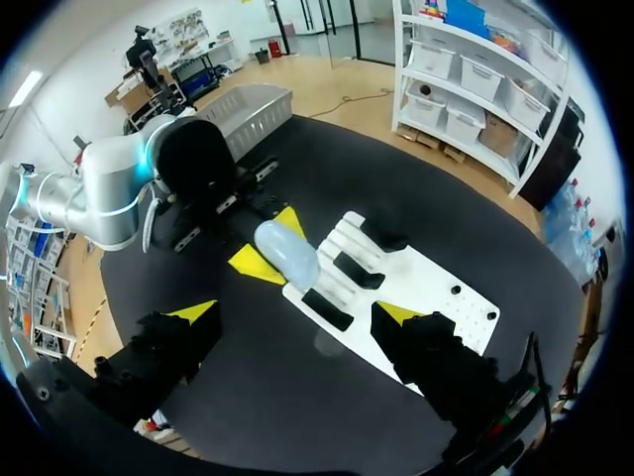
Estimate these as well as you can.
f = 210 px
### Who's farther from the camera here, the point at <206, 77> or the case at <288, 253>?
The point at <206, 77>

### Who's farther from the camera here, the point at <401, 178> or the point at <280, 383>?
The point at <401, 178>

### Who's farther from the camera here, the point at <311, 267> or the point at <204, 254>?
The point at <204, 254>

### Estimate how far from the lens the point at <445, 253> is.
25.7 centimetres

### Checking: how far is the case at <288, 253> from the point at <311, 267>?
1.7 centimetres

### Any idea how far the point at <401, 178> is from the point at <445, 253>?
14.9 centimetres

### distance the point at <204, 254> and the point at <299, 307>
18.7 centimetres

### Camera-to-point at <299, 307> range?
26.0 centimetres

